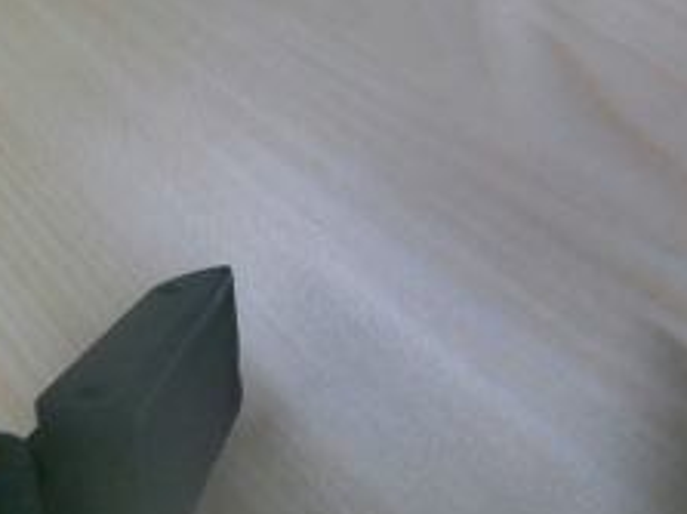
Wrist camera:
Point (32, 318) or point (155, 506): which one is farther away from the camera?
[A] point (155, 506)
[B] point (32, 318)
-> B
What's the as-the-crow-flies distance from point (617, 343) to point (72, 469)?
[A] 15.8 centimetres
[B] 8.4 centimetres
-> B
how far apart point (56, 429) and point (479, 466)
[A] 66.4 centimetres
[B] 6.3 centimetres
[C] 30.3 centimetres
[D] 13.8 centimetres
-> B
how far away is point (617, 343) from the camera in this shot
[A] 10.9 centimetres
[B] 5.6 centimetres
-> A
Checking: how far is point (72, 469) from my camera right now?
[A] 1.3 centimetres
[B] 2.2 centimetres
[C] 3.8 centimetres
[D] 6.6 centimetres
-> D
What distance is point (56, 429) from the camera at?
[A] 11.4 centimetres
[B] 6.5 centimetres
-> B
